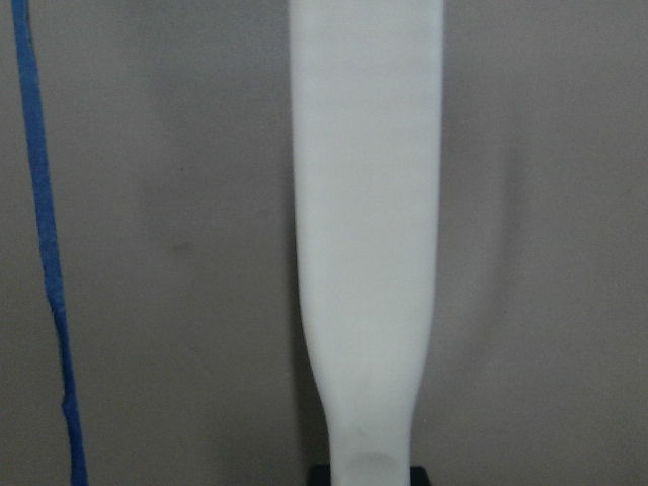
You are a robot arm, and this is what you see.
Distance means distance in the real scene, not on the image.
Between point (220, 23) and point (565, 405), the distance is 28.3 cm.
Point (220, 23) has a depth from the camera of 23.5 cm.
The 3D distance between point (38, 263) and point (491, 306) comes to 24.9 cm.
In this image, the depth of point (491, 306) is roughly 26.1 cm.
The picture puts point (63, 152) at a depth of 24.4 cm.
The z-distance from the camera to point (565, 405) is 27.1 cm.
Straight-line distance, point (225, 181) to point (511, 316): 17.4 cm.
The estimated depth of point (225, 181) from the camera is 24.7 cm.
